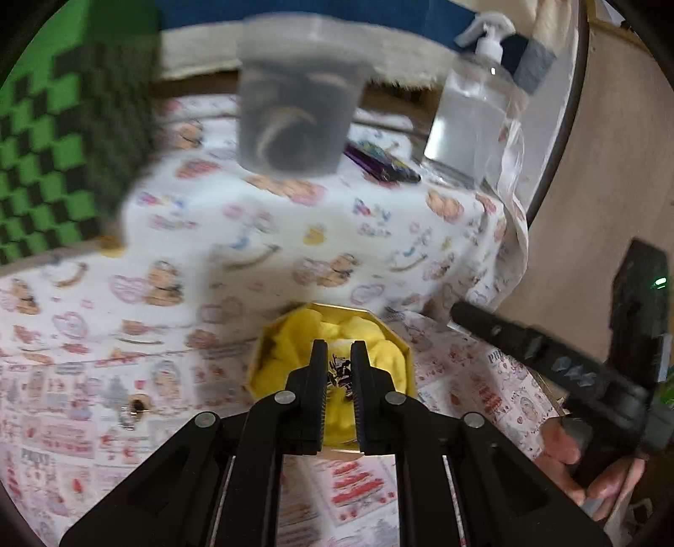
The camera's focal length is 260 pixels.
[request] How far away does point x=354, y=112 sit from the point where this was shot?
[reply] 5.7 in
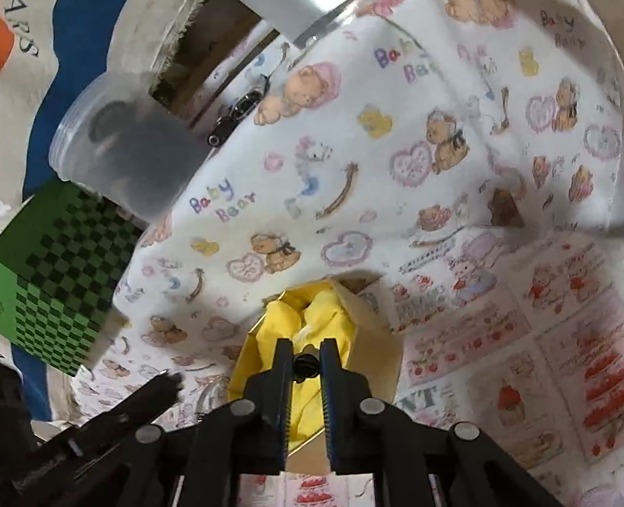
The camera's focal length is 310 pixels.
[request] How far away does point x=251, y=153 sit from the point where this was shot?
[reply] 6.0 in
